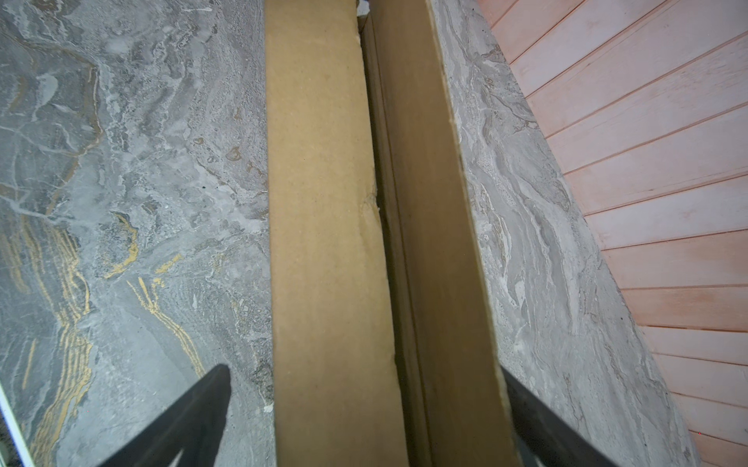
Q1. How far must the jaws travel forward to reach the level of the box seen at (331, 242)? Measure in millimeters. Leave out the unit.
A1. 34

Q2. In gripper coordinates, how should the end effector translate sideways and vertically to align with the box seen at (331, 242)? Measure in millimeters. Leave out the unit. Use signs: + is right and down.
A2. -9, -33

